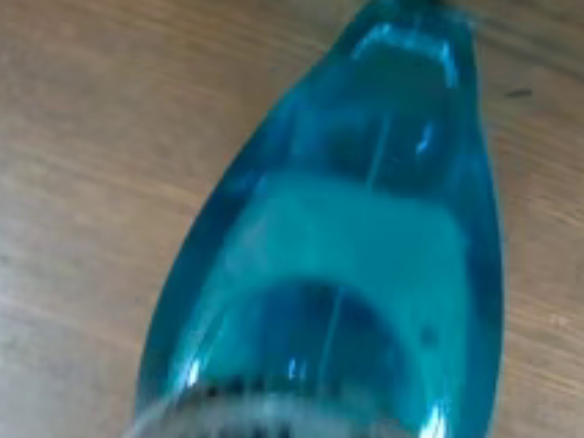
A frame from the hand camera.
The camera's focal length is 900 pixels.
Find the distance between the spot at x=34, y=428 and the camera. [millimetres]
264
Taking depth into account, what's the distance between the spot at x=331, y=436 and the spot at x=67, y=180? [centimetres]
17.5
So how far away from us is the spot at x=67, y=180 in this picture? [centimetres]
23.7
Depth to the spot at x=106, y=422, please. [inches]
10.2
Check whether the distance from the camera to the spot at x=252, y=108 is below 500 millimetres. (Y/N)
Y.
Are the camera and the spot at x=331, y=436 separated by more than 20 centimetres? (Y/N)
N.
